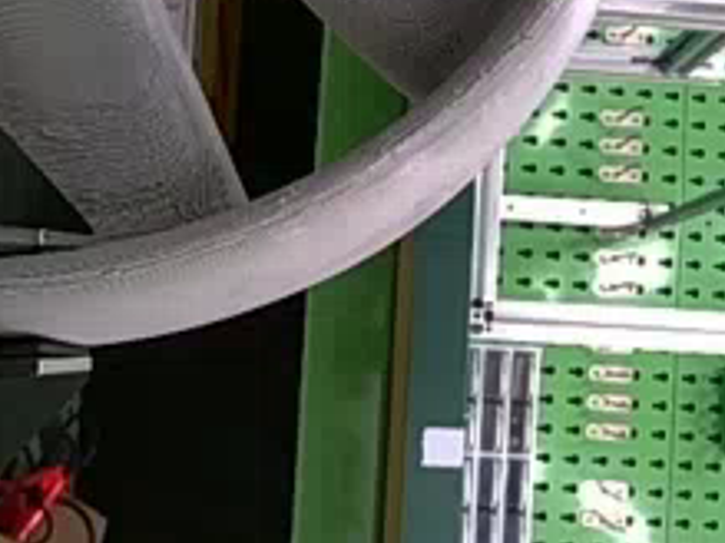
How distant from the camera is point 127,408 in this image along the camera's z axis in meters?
1.256

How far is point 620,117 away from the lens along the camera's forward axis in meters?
1.262

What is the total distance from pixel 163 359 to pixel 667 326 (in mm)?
1016

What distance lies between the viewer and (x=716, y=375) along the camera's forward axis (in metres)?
1.218

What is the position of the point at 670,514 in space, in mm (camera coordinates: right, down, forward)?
(529, 419, 1197)

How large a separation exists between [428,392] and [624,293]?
0.977m

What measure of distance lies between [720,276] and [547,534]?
1.773 feet

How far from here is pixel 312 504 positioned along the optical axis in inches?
18.38

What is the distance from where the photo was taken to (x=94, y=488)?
49.05 inches

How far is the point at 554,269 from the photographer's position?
48.64 inches

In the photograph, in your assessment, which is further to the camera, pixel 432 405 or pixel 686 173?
pixel 686 173

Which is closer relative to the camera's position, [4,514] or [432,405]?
[432,405]

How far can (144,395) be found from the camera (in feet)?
4.129

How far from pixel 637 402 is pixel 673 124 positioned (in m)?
0.495

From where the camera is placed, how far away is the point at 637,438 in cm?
120.7

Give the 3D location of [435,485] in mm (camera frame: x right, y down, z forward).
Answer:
(36, 105, 347)

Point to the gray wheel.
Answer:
(336,210)
